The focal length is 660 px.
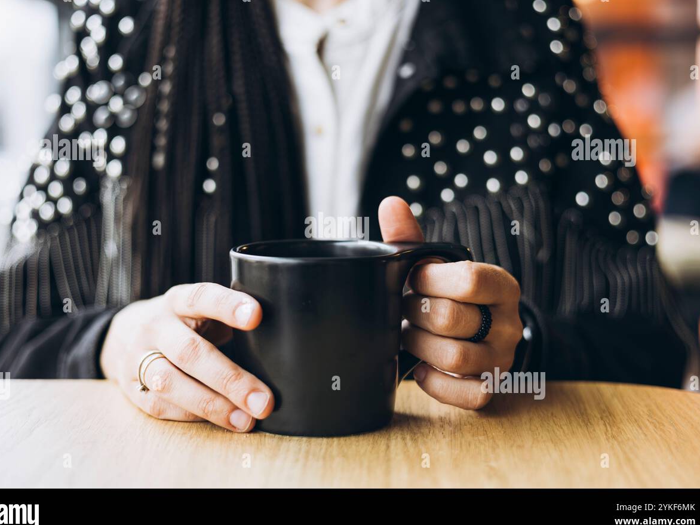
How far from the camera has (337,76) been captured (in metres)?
1.07

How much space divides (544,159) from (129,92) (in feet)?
2.25

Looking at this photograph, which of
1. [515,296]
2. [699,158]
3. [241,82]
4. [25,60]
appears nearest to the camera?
[515,296]

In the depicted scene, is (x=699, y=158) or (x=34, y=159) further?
(x=699, y=158)

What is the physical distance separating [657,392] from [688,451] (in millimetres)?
148

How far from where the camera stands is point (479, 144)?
3.51 ft

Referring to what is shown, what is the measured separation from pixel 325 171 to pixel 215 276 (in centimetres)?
24

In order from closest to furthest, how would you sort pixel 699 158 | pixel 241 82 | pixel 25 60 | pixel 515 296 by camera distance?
pixel 515 296, pixel 241 82, pixel 25 60, pixel 699 158

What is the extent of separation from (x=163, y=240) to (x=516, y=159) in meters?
0.56

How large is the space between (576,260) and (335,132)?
0.44m

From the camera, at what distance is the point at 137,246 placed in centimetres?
99

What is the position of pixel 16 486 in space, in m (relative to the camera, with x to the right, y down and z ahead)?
(-0.20, 0.14, 0.40)

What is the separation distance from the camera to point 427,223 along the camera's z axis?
1.07 meters

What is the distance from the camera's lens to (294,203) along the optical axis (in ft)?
3.38

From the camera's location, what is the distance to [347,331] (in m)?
0.45

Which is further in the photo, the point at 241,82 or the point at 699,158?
the point at 699,158

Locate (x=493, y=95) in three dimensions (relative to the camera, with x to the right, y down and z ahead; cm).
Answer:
(23, -27, 106)

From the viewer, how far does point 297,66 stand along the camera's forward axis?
1054 millimetres

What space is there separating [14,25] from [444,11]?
4.11 ft

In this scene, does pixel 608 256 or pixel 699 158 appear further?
pixel 699 158

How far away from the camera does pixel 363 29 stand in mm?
1059

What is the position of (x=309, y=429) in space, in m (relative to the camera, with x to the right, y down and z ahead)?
(-0.03, 0.12, 0.47)

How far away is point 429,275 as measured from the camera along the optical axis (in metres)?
0.52
